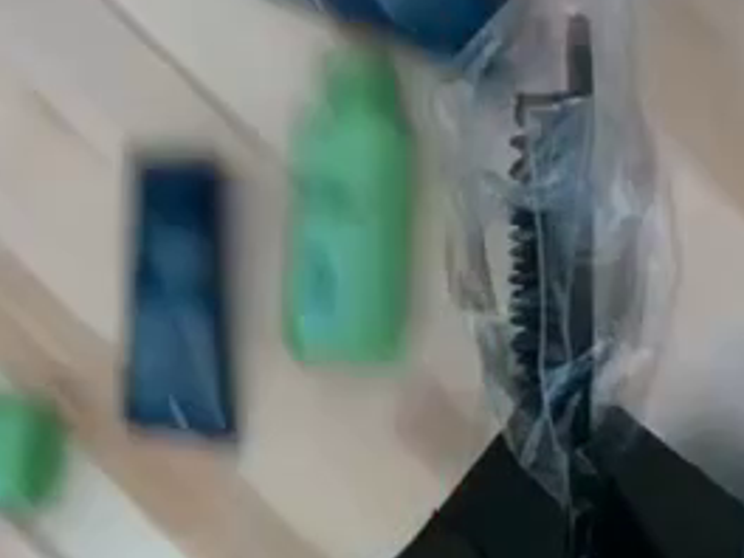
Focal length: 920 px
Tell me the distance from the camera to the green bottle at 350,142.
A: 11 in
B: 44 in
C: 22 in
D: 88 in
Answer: A: 11 in
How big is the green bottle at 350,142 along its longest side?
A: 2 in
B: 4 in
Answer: B: 4 in
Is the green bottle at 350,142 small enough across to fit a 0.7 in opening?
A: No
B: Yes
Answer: A: No
